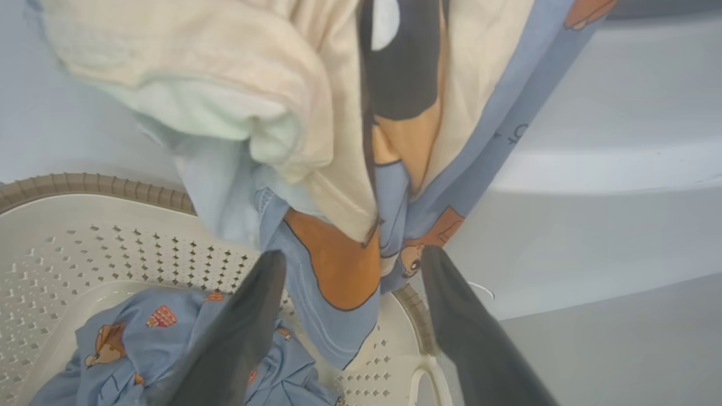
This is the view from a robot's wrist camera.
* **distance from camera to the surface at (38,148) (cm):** 19.7
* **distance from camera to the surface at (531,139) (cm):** 15.7
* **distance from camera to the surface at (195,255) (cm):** 25.8
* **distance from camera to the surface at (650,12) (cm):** 10.8
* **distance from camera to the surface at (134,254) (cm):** 25.5
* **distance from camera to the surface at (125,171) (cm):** 20.6
